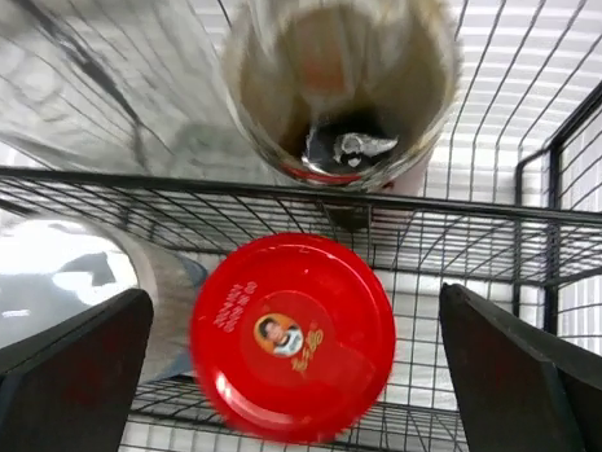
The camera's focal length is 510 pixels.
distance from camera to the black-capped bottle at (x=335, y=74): 11.9 cm
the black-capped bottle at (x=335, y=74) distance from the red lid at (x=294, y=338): 8.0 cm
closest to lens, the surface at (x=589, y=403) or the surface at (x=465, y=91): the surface at (x=589, y=403)
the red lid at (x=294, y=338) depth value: 15.7 cm
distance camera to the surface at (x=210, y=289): 16.2 cm
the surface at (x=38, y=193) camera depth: 18.4 cm
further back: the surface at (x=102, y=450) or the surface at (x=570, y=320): the surface at (x=570, y=320)
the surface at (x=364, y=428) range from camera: 30.8 cm
